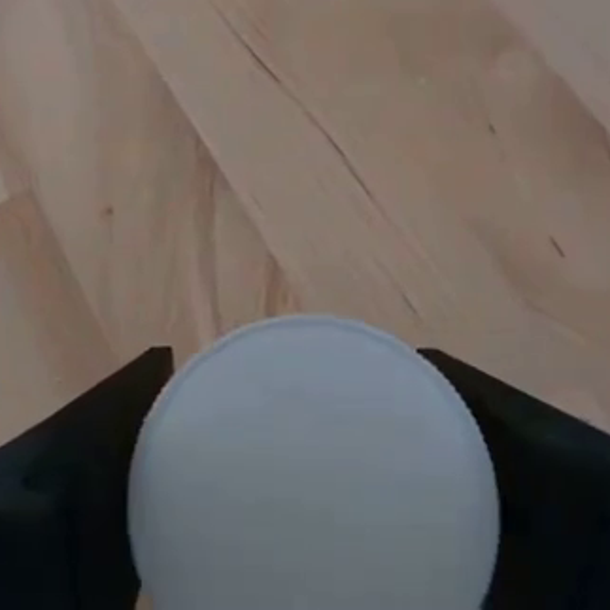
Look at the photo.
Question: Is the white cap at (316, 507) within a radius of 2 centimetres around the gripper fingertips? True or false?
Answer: false

